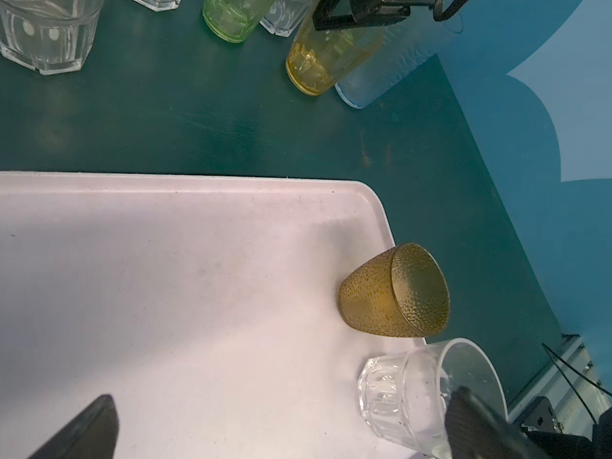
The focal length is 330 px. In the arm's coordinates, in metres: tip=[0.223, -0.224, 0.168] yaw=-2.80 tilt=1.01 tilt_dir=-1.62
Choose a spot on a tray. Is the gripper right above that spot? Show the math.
Tray: pixel (153, 290)
Going straight down, the gripper lands at: (154, 394)
Offset right in the picture ≈ -0.010 m
Offset up in the picture ≈ 0.062 m
Picture right, in the arm's axes = (cos(yaw), sin(yaw)) = (cos(-2.80), sin(-2.80)) = (-0.942, -0.335)
Picture up, in the arm's axes = (-sin(yaw), cos(yaw)) = (0.335, -0.942)
Move = offset right · picture right + offset up · picture up = -0.010 · (-0.942, -0.335) + 0.062 · (0.335, -0.942) = (0.030, -0.055) m
Target = tip + move = (0.223, -0.224) + (0.030, -0.055) = (0.253, -0.279) m
Distance to move = √(0.030² + (-0.055)²) = 0.063 m
Lined up (within 0.02 m)? 0.063 ≥ 0.02, so no
